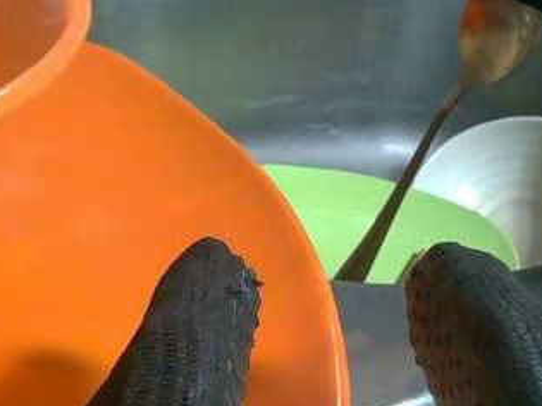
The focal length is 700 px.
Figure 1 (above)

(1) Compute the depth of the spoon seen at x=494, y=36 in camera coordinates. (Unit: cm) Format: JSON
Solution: {"estimate_cm": 24.1}
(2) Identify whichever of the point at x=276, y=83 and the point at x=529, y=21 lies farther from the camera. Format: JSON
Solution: {"estimate": "point at x=276, y=83"}
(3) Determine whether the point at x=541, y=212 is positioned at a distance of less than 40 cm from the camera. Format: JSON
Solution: {"estimate": false}
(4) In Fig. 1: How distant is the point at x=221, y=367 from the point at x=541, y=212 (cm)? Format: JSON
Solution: {"estimate_cm": 53.7}
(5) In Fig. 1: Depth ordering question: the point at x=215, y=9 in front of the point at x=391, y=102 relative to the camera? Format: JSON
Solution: {"estimate": true}
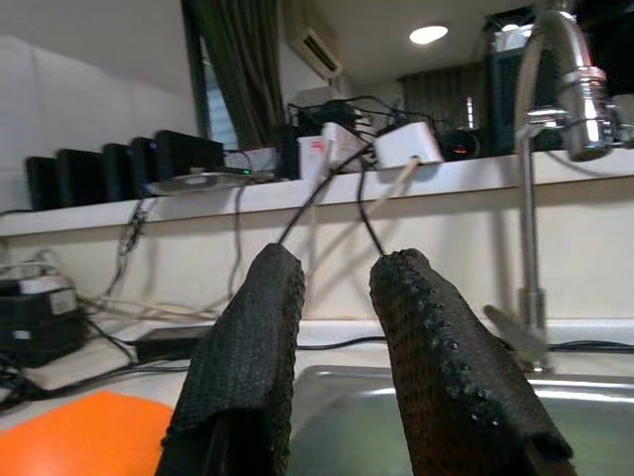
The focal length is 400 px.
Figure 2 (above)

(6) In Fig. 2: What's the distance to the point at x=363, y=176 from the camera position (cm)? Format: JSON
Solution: {"estimate_cm": 49.4}
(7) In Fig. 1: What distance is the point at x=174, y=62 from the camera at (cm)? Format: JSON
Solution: {"estimate_cm": 50.6}
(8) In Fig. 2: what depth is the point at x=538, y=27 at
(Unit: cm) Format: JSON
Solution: {"estimate_cm": 31.7}
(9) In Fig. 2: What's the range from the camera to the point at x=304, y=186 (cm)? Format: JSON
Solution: {"estimate_cm": 52.5}
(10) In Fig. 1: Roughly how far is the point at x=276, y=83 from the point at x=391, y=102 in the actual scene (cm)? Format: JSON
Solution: {"estimate_cm": 12.0}
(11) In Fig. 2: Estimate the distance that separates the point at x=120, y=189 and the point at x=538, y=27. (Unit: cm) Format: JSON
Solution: {"estimate_cm": 68.2}
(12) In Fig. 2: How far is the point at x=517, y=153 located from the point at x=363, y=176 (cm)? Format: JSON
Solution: {"estimate_cm": 17.4}
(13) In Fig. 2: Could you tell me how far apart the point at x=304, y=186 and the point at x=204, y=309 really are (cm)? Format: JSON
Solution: {"estimate_cm": 25.5}
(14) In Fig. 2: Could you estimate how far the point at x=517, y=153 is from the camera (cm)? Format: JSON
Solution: {"estimate_cm": 41.2}
